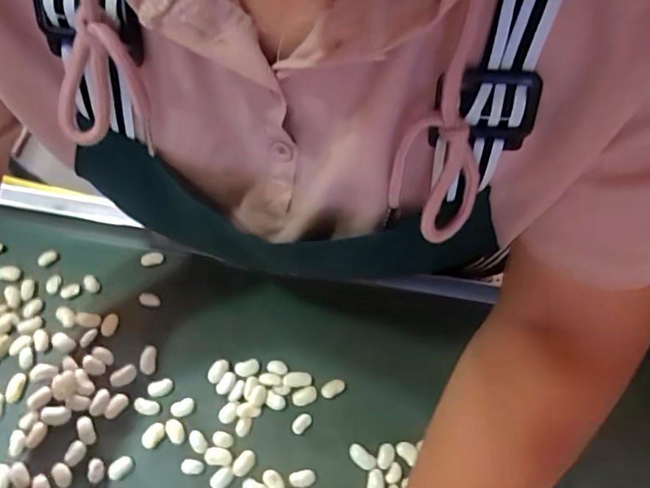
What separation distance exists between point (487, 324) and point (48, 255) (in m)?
0.42

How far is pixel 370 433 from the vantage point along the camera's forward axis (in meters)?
0.45

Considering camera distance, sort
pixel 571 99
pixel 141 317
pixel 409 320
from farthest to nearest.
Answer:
pixel 409 320, pixel 141 317, pixel 571 99

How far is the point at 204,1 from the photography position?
0.675 feet

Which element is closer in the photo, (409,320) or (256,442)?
(256,442)

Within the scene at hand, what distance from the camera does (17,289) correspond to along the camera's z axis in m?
0.49

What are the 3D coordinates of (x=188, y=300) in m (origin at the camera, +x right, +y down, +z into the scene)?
(-0.134, 0.055, 0.504)

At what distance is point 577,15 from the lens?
186 mm

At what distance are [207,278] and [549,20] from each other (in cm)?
40.2

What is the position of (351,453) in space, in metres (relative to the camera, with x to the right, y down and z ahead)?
(0.023, 0.177, 0.435)

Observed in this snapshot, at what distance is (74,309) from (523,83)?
44.2 cm

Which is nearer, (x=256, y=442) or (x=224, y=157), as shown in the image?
(x=224, y=157)

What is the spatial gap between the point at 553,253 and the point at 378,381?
265mm

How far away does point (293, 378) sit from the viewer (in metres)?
0.46

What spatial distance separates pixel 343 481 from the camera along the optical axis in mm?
424

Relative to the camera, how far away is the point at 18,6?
0.22 metres

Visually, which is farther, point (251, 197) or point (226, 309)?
point (226, 309)

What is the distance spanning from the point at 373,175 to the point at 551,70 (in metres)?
0.09

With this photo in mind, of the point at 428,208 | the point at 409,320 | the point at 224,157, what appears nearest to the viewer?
the point at 428,208

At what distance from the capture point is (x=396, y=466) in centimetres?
43.0

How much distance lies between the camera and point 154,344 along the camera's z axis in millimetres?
475

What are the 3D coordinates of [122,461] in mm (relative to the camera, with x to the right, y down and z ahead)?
(-168, 180, 427)

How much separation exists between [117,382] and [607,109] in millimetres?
427
